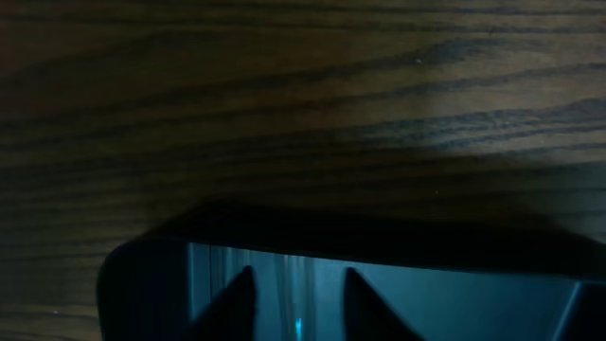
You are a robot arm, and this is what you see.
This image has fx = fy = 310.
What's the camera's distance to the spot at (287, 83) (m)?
The depth is 0.110 m.

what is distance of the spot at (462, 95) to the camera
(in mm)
Close to 110 mm.

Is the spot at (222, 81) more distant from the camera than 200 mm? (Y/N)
N

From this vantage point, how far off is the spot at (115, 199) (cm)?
Depth: 12.6 cm.

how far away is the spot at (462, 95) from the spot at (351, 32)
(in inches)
They're about 1.8 in apart.

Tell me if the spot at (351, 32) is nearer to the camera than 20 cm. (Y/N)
Y

